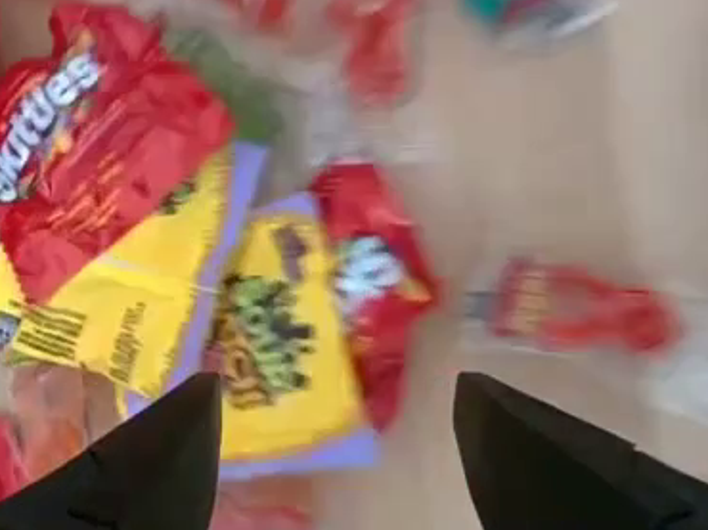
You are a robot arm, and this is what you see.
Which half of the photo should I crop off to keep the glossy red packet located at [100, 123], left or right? Right
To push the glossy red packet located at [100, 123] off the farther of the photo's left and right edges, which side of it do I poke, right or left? Left
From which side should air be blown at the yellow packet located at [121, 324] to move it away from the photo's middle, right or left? Right
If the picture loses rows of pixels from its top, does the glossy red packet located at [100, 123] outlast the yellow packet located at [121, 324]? No
